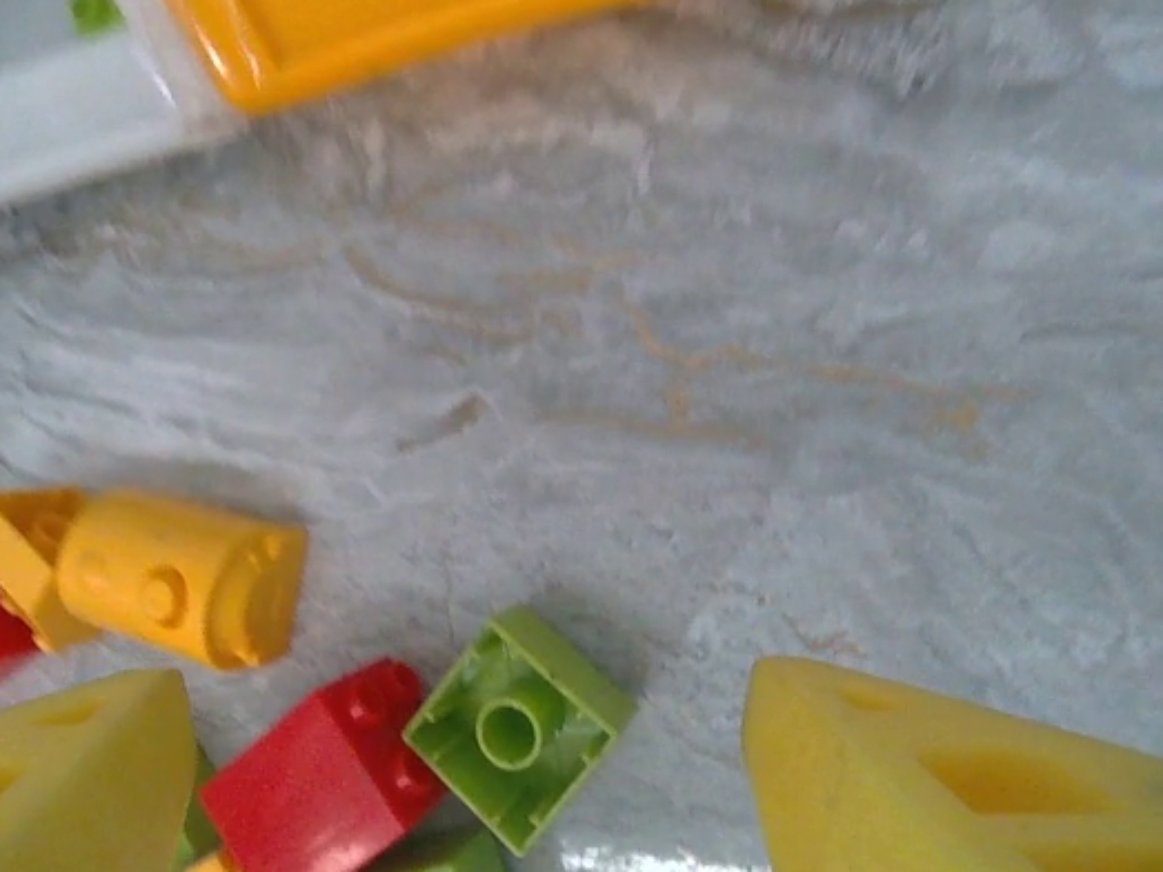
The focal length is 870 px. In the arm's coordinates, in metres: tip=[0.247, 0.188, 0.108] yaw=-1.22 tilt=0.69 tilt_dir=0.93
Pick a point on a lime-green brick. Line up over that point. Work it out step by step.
Lime-green brick: at (519, 724)
Spot straight below the gripper: (656, 596)
Offset right in the picture ≈ -0.026 m
Offset up in the picture ≈ -0.024 m
Picture right, in the arm's axes = (cos(yaw), sin(yaw)) = (cos(-1.22), sin(-1.22)) = (0.344, -0.939)
Picture up, in the arm's axes = (-sin(yaw), cos(yaw)) = (0.939, 0.344)
Move = offset right · picture right + offset up · picture up = -0.026 · (0.344, -0.939) + (-0.024) · (0.939, 0.344) = (-0.031, 0.016) m
New position = tip + move = (0.247, 0.188) + (-0.031, 0.016) = (0.216, 0.204) m
Distance to move = √((-0.031)² + 0.016²) = 0.035 m
Lined up before the move (within 0.02 m)? 0.035 ≥ 0.02, so no
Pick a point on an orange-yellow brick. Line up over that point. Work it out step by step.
Orange-yellow brick: at (181, 577)
Spot straight below the gripper: (656, 596)
Offset right in the picture ≈ -0.096 m
Offset up in the picture ≈ 0.005 m
Picture right, in the arm's axes = (cos(yaw), sin(yaw)) = (cos(-1.22), sin(-1.22)) = (0.344, -0.939)
Picture up, in the arm's axes = (-sin(yaw), cos(yaw)) = (0.939, 0.344)
Move = offset right · picture right + offset up · picture up = -0.096 · (0.344, -0.939) + 0.005 · (0.939, 0.344) = (-0.028, 0.092) m
New position = tip + move = (0.247, 0.188) + (-0.028, 0.092) = (0.219, 0.280) m
Distance to move = √((-0.028)² + 0.092²) = 0.096 m
Lined up before the move (within 0.02 m)? 0.096 ≥ 0.02, so no
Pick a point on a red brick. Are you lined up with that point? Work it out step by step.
Red brick: at (327, 777)
Spot straight below the gripper: (656, 596)
Offset right in the picture ≈ -0.059 m
Offset up in the picture ≈ -0.033 m
Picture right, in the arm's axes = (cos(yaw), sin(yaw)) = (cos(-1.22), sin(-1.22)) = (0.344, -0.939)
Picture up, in the arm's axes = (-sin(yaw), cos(yaw)) = (0.939, 0.344)
Move = offset right · picture right + offset up · picture up = -0.059 · (0.344, -0.939) + (-0.033) · (0.939, 0.344) = (-0.051, 0.044) m
New position = tip + move = (0.247, 0.188) + (-0.051, 0.044) = (0.196, 0.232) m
Distance to move = √((-0.051)² + 0.044²) = 0.067 m
Lined up (within 0.02 m)? 0.067 ≥ 0.02, so no
